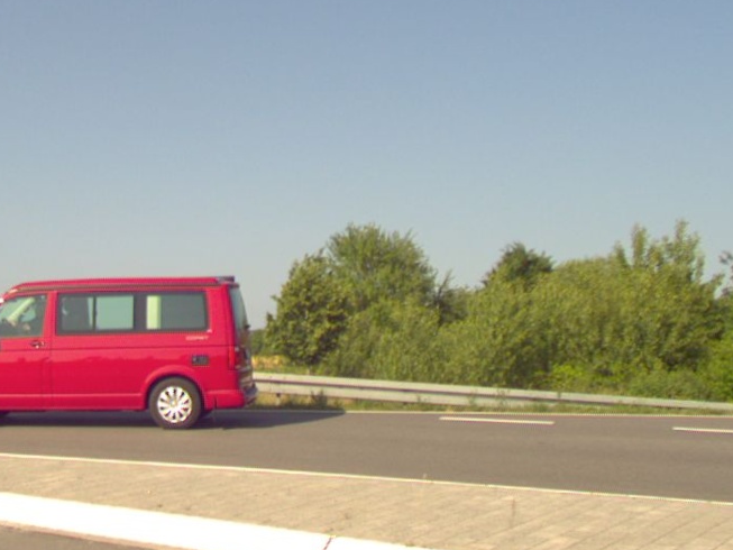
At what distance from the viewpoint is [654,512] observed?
26.5ft

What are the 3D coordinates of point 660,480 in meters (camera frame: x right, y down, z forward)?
(2.52, 1.80, 10.89)

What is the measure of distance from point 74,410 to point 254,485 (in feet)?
19.8

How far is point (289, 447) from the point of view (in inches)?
505

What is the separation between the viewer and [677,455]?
12905 mm

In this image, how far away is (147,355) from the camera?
46.7 feet

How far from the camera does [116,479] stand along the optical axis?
9.04 metres

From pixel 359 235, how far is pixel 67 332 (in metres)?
56.7

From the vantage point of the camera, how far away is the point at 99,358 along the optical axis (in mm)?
14225

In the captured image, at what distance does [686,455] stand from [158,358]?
240 inches

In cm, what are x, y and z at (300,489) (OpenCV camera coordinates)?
(-52, 161, 872)

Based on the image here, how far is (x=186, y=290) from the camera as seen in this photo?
1443cm

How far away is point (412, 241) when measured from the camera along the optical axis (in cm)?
7210

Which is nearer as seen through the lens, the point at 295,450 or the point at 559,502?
the point at 559,502

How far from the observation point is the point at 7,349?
46.6ft

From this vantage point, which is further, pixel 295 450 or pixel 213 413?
pixel 213 413

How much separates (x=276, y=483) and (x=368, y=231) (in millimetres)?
63009

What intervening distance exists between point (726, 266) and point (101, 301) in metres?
30.5

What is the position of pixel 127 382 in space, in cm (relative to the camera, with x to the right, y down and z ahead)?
(-306, 135, 1422)

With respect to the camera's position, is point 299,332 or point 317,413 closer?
point 299,332

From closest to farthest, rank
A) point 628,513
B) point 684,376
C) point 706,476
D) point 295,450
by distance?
point 628,513, point 706,476, point 295,450, point 684,376

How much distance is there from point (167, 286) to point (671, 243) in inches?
1142

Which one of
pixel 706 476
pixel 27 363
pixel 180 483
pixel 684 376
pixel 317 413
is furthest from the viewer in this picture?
pixel 684 376
